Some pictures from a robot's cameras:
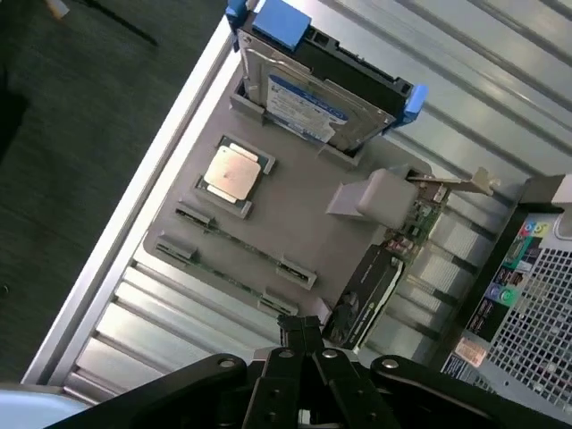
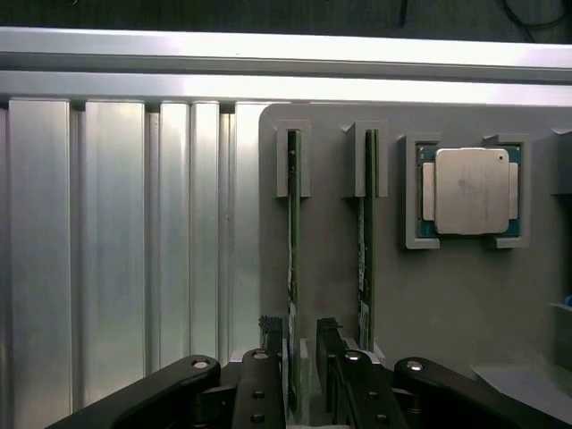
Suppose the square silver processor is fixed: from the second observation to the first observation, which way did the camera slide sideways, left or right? right
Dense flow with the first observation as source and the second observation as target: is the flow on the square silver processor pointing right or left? right
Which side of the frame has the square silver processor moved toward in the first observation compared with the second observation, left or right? left
